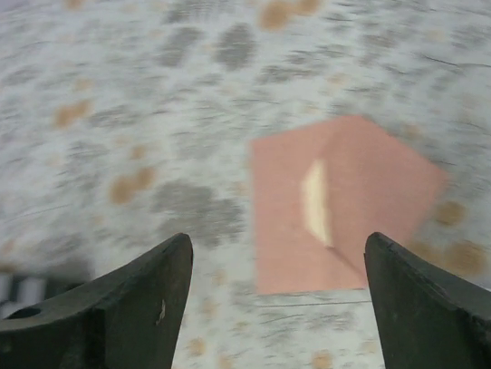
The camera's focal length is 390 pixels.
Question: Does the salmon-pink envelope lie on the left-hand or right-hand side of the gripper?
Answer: right

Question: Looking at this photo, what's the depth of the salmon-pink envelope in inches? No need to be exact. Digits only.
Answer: 15

